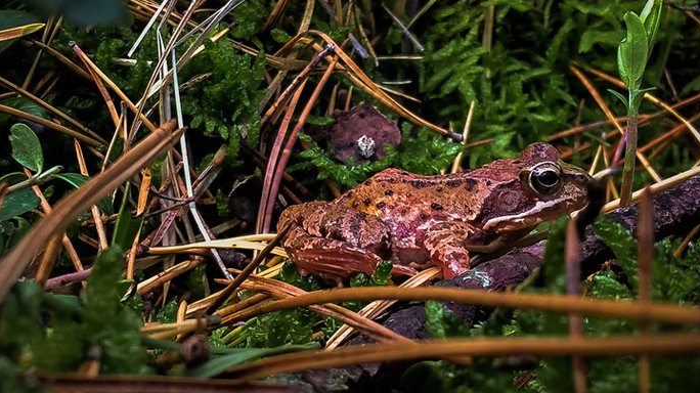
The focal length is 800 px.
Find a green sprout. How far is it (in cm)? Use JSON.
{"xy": [635, 78], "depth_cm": 14.6}
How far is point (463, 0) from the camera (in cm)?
19.7
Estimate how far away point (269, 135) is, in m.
0.18
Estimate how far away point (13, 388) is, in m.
0.08
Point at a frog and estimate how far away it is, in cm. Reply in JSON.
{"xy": [432, 214], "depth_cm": 17.8}
